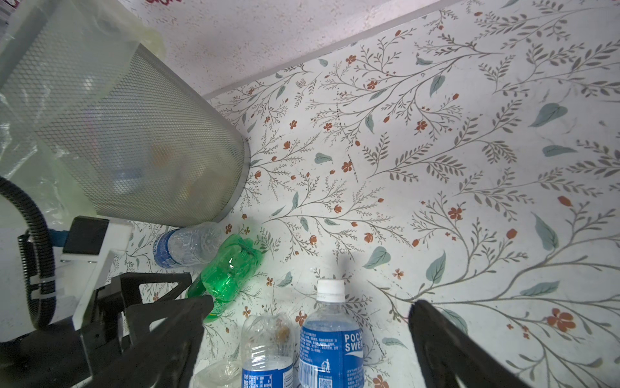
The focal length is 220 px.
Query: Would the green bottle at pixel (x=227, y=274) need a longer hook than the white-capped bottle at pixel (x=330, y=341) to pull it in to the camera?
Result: yes
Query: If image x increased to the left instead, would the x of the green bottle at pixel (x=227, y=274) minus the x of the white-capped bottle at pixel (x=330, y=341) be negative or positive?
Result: positive
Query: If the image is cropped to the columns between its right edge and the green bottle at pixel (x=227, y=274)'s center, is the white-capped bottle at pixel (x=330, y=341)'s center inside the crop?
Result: yes
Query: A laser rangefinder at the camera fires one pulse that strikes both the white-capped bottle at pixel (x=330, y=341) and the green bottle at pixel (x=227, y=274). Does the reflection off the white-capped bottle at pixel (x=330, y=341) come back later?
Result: no
